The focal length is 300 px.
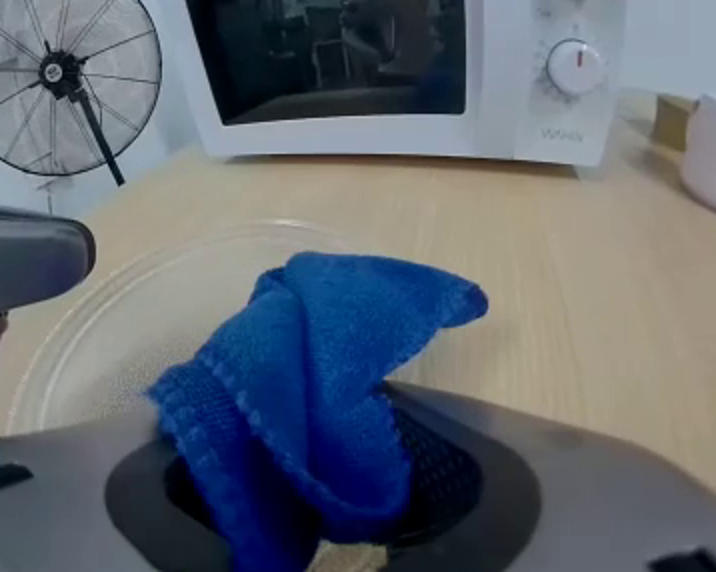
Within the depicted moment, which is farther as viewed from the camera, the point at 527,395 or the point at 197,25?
the point at 197,25

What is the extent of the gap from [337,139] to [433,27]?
0.138 m

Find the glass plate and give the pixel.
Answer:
[113,319]

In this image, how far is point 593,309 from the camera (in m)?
0.149

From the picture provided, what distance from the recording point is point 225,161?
1.204 feet

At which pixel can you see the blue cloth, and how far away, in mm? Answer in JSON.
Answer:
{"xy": [313, 379], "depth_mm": 93}

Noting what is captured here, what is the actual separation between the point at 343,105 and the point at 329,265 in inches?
8.48

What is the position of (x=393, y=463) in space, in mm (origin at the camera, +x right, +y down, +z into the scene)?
(10, 51, 83)

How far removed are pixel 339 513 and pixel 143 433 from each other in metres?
0.055

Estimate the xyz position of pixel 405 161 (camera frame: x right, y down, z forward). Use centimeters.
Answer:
(5.0, -12.6, 29.1)

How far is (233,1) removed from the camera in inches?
7.73

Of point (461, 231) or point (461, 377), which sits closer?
point (461, 377)

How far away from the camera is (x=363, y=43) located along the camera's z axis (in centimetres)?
20.8

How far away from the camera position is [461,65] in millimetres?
200

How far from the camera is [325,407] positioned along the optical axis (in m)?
0.089

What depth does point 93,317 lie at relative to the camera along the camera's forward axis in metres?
0.176

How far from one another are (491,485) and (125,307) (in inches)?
9.07

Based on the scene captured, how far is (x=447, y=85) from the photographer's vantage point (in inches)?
8.48

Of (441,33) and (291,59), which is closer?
(441,33)
